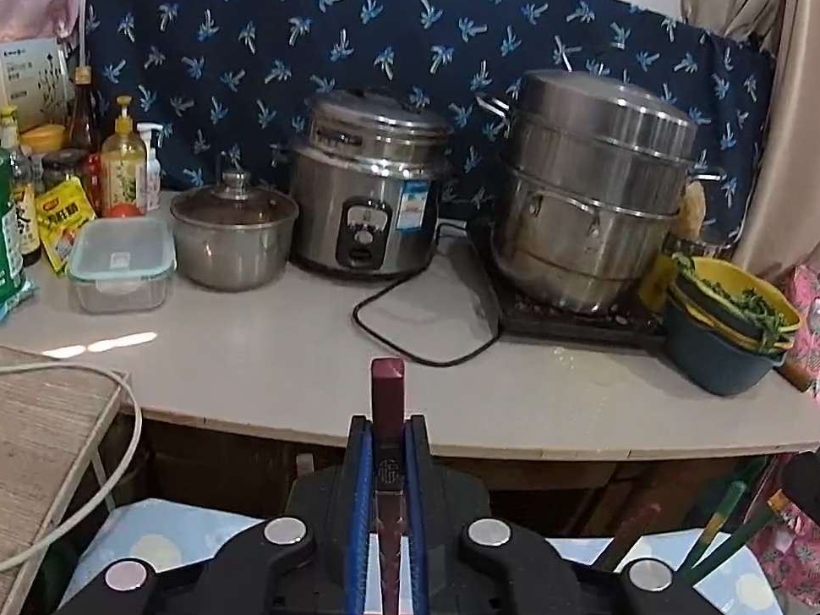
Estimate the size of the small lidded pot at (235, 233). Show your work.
True span ~ 17.0 cm
Edges: (217, 290), (241, 173)
Span in pixels = sqrt((241 - 217)**2 + (290 - 173)**2) = 119 px
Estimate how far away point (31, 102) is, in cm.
72.1
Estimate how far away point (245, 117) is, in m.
0.96
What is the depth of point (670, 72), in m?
0.89
